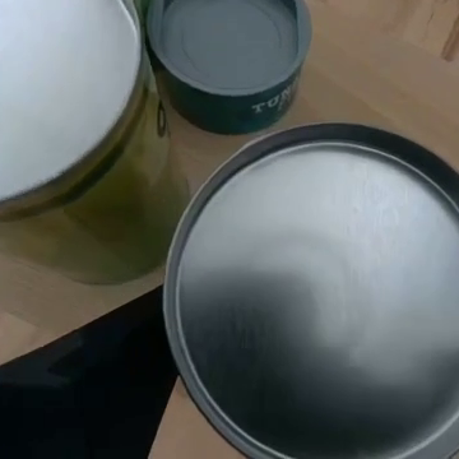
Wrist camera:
[INFO] the silvery-topped can at (28,161) distance from lens: 7.5 cm
[INFO] fingertip-to-silvery round lid at (9,72) distance: 8.7 cm
[INFO] the silvery-topped can at (28,161) above/below tool axis (wrist cam): 4.2 cm up
[INFO] the silvery-topped can at (28,161) L/R of the fingertips: Left
